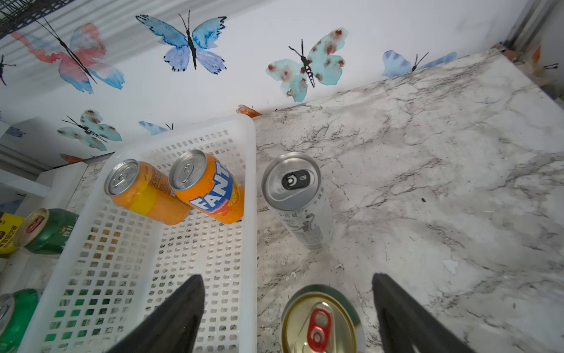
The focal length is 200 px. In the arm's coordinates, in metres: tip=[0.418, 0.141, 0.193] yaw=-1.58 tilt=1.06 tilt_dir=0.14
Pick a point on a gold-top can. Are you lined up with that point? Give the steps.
Gold-top can: pixel (318, 323)
Going straight down, the gripper lands at: (308, 297)
Error right in the picture ≈ 0.006 m
Error up in the picture ≈ -0.016 m
Picture right, in the arm's axes = (cos(yaw), sin(yaw)) = (cos(-1.58), sin(-1.58)) = (-0.009, -1.000)
Picture up, in the arm's axes = (-sin(yaw), cos(yaw)) = (1.000, -0.009)
Move = error right * picture right + error up * picture up = 0.006 * (-0.009, -1.000) + (-0.016) * (1.000, -0.009) = (-0.016, -0.006) m
Target = tip + move = (0.418, 0.141) + (-0.016, -0.006) = (0.402, 0.135) m
Length of the move = sqrt((-0.016)^2 + (-0.006)^2) = 0.017 m
Lined up (within 0.02 m)? 0.017 < 0.02, so yes
